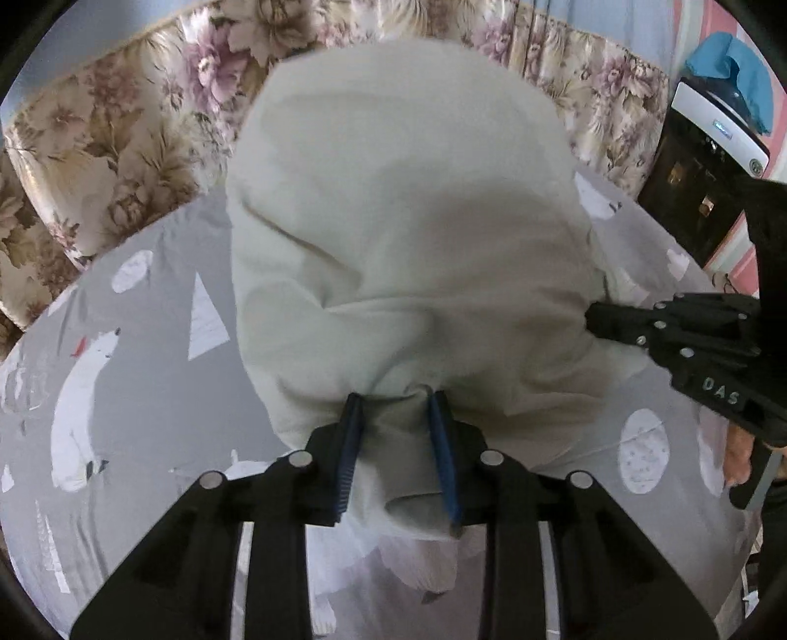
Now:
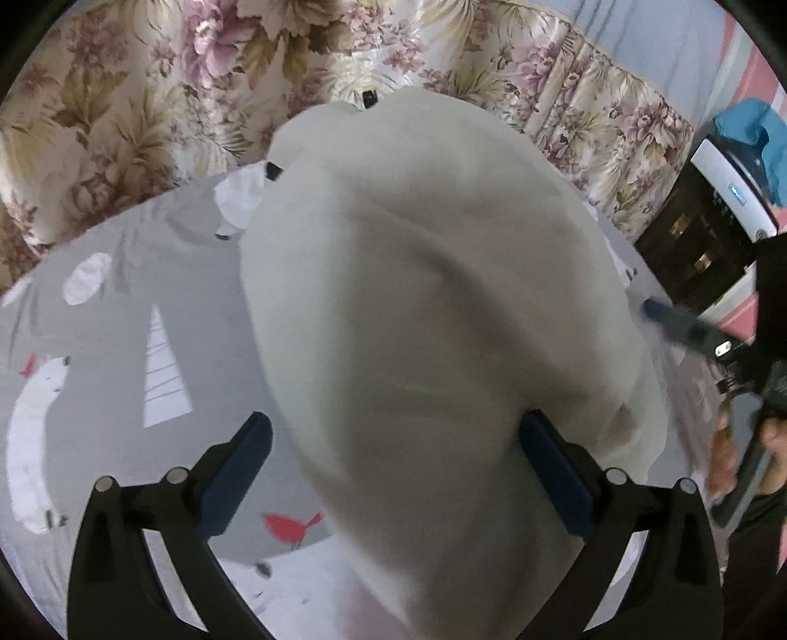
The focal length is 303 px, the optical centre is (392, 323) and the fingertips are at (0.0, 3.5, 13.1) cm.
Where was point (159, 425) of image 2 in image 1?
[201, 356]
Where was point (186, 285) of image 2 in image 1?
[220, 256]
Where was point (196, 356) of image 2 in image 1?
[231, 301]
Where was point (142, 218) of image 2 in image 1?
[177, 219]
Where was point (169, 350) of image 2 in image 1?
[209, 302]
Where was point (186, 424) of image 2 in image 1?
[225, 352]
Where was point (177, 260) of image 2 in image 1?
[211, 241]
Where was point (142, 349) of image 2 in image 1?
[188, 305]
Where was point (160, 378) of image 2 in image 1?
[202, 322]
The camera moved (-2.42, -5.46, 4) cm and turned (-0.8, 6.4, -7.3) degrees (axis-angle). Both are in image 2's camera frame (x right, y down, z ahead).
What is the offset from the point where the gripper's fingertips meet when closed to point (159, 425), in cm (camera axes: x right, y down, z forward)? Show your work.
Same point in image 1: (201, 356)
Lens distortion: too large to triangulate
Estimated depth ≈ 12.2 cm
Right of the camera ≈ -12.8 cm
Down from the camera ≈ 5.6 cm
Offset = (right, down, depth) - fingertips = (-12.8, 5.6, 12.2) - (0.0, 3.5, 13.1) = (-12.8, 2.1, -0.9) cm
If I closed now, would that point be between the fingertips? no
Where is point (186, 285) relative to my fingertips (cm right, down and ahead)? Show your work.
Same point in image 1: (220, 256)
Lens distortion: too large to triangulate
Estimated depth ≈ 16.9 cm
Right of the camera ≈ -13.9 cm
Down from the camera ≈ -2.6 cm
Offset = (right, down, depth) - fingertips = (-13.9, -2.6, 16.9) - (0.0, 3.5, 13.1) = (-13.9, -6.1, 3.8) cm
If I closed now, would that point be between the fingertips? no
